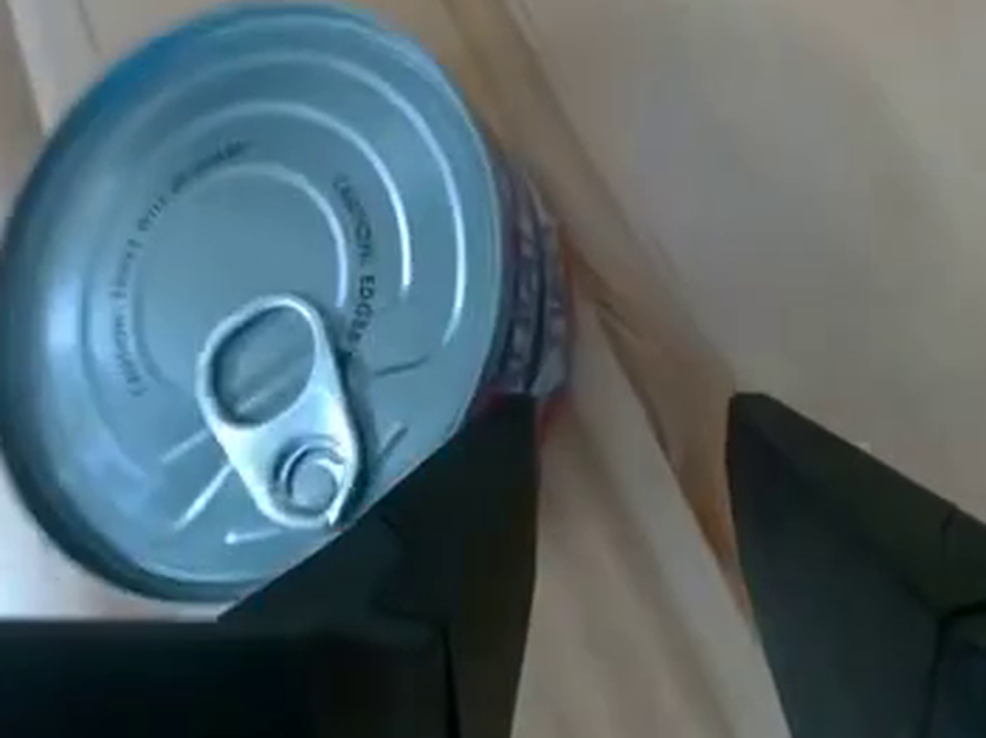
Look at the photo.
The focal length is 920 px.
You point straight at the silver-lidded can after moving 5 cm to the left and 1 cm up.
